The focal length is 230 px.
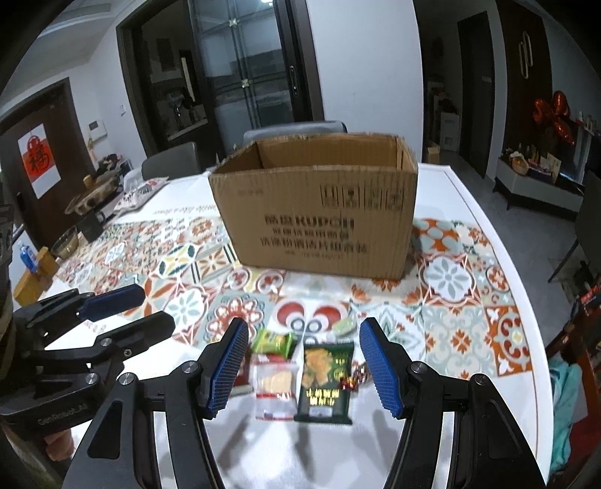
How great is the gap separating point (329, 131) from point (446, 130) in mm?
3073

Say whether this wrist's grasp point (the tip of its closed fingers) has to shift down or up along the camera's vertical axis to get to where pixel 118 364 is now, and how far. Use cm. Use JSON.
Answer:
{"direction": "down", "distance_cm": 1.9}

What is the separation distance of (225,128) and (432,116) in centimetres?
297.6

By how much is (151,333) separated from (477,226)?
48.9 centimetres

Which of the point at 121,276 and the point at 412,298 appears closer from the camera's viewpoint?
the point at 412,298

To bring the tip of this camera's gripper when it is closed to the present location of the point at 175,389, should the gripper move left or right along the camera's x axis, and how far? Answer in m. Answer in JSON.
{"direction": "left", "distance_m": 0.046}

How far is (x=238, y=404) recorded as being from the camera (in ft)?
0.655

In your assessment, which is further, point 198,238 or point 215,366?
point 198,238

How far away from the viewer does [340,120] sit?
119.4 cm

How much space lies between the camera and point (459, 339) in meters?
0.210

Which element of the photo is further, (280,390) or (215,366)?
(280,390)

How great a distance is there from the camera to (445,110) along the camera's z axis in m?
2.421

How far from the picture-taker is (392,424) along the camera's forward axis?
6.48 inches

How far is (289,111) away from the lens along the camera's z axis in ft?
4.286

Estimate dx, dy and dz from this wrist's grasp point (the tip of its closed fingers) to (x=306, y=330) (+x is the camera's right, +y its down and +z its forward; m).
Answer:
(0.001, 0.045, 0.128)

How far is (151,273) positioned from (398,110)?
1.399 m

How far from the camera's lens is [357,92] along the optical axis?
1.043 m

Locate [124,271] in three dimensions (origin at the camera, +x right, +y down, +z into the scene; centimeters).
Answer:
(-39.8, 2.7, 40.1)

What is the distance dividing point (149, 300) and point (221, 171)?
0.811ft

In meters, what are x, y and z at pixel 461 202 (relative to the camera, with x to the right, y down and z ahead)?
(0.342, -0.123, 0.408)

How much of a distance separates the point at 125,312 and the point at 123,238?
13.27 inches

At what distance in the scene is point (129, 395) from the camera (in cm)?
5.4

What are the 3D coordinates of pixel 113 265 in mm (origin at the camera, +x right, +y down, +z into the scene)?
(-469, 15, 428)

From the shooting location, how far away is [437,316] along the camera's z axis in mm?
239

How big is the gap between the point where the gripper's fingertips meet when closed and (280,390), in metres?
0.118

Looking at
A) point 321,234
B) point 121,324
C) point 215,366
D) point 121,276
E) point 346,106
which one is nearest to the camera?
point 215,366

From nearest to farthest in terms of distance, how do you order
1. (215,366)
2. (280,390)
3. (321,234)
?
(215,366), (280,390), (321,234)
